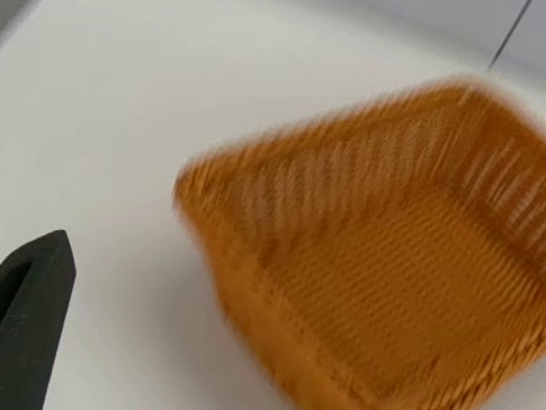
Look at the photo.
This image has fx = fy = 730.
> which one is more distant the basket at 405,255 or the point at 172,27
The point at 172,27
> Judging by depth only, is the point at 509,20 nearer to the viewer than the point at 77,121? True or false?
False
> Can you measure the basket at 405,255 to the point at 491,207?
About 0.09 metres
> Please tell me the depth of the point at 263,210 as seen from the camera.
About 0.46 metres
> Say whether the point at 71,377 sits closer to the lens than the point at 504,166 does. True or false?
True
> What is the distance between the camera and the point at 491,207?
About 0.56 metres
